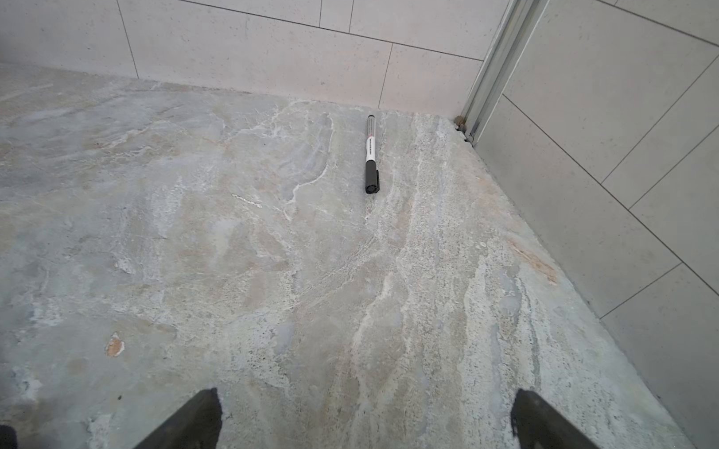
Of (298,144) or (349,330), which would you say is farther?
(298,144)

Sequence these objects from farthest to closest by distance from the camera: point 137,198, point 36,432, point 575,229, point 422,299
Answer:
point 575,229 > point 137,198 > point 422,299 > point 36,432

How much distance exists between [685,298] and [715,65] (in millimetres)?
168

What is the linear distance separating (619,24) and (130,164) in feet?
1.51

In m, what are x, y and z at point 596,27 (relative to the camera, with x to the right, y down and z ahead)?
(0.243, -0.188, 0.298)

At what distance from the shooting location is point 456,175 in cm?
34.1

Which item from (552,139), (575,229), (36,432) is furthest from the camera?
(552,139)

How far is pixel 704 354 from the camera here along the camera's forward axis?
8.61 inches

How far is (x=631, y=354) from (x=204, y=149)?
0.44 metres

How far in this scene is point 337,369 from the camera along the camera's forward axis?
170 mm

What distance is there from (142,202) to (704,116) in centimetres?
43.5

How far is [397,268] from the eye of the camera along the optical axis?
0.750 feet

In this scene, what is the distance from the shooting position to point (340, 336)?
0.18 metres

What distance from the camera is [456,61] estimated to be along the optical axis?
421 millimetres

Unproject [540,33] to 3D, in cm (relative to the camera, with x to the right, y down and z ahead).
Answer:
(22.3, -21.9, 36.0)

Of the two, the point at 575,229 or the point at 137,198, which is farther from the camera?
the point at 575,229

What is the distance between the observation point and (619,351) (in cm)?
21.3

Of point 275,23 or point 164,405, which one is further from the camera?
point 275,23

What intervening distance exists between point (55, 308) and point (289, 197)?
0.15 metres

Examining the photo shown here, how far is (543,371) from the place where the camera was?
190 mm

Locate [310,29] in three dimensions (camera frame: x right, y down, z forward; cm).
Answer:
(-6.0, -22.6, 37.5)

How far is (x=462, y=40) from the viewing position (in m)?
0.41

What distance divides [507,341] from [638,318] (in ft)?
0.54
